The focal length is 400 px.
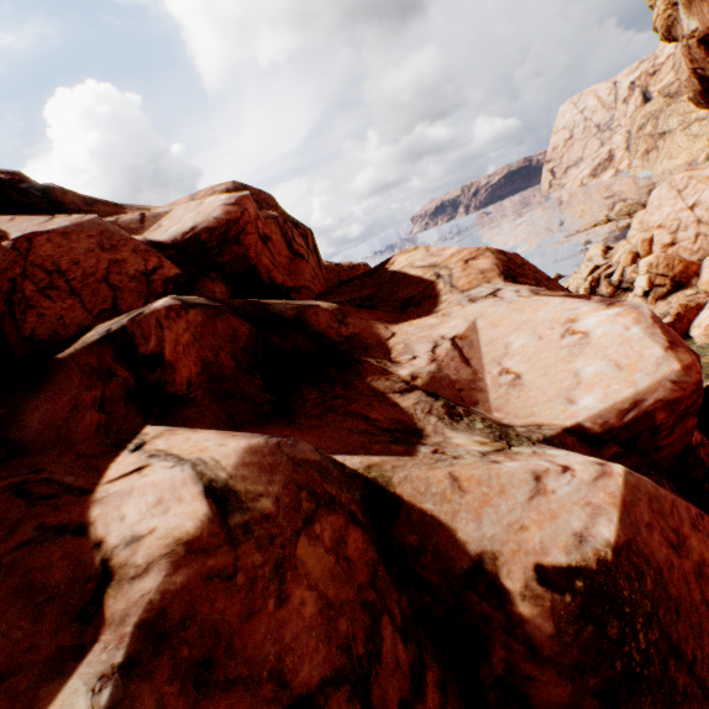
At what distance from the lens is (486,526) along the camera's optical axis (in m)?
6.16

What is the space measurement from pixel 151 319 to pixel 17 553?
528 centimetres

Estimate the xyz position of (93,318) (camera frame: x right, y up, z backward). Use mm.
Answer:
(-7676, 1059, -11640)

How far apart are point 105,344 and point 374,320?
28.1 ft

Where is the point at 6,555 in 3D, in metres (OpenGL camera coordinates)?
(-4.17, -2.41, -4.65)

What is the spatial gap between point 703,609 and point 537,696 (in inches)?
115

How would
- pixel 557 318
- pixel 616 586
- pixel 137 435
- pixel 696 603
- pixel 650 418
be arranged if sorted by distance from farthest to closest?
pixel 557 318, pixel 650 418, pixel 137 435, pixel 696 603, pixel 616 586

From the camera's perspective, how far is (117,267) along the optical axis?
12528 mm

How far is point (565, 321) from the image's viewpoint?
11.4 m

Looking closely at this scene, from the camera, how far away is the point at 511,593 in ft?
18.1

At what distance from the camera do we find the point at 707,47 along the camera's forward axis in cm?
2155

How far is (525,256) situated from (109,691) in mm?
86522

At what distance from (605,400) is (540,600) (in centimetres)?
573

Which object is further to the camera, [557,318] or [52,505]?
[557,318]

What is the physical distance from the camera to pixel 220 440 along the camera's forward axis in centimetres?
646

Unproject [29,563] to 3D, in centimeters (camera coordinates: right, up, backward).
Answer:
(-380, -245, -452)

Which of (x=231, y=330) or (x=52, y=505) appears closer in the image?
(x=52, y=505)

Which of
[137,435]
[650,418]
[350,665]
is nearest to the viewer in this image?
[350,665]

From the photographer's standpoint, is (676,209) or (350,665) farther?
(676,209)

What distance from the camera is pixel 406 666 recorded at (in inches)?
195

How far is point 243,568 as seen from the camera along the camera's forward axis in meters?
4.67

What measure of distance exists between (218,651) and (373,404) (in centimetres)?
643

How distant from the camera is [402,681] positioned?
4.79 m
